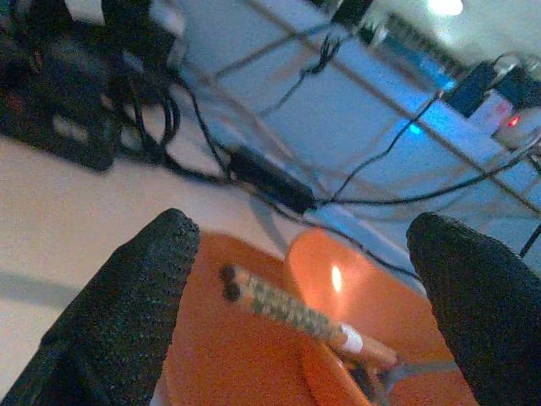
distance from camera to the spot at (181, 165) (centimeters)? A rough figure will do. Leave out the unit.
=> 36
Is the camera closer to the spot at (363, 373) than to the chopsticks at (287, 312)?
=> No.
At what distance from the camera does the spot at (29, 325) appear (centimeters)? A rough figure will do. Leave out the unit.
=> 15
Would you say the spot at (30, 13) sits under 60 centimetres away from the camera?
=> Yes.
Say which is nearer to the lens: the spot at (498, 170) or the spot at (12, 135).
=> spot at (12, 135)
From the camera, how far is the spot at (439, 176) (centimeters)? A rough figure will do. Leave out the unit.
=> 47
How far is it from the spot at (30, 13) over to the spot at (498, 170) (centimeters)? A rough figure will do. Leave out the unit.
=> 59
